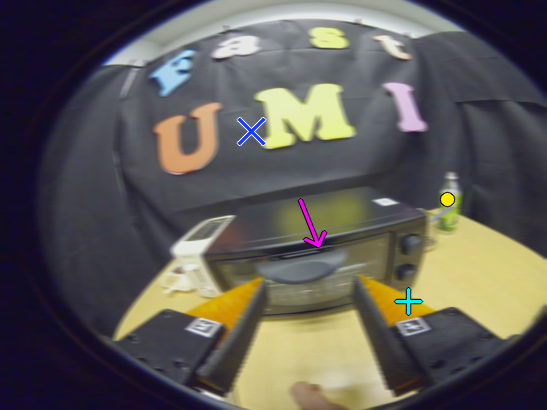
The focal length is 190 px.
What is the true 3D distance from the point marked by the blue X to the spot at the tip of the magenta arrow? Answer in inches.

about 24.4 inches

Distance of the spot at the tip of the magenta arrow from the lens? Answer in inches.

about 7.9 inches

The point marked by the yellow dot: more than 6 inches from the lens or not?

yep

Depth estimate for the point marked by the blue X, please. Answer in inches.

about 26.5 inches

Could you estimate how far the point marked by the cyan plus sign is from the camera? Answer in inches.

about 3.0 inches

